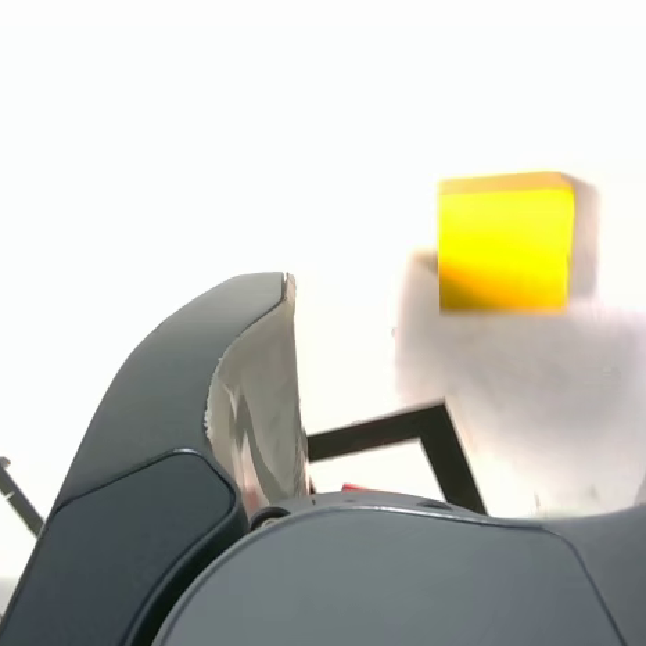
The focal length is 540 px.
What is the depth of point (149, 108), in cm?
22.1
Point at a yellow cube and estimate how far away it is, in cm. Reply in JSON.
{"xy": [505, 240], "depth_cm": 18.3}
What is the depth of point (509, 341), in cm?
22.6
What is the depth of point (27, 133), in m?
0.238
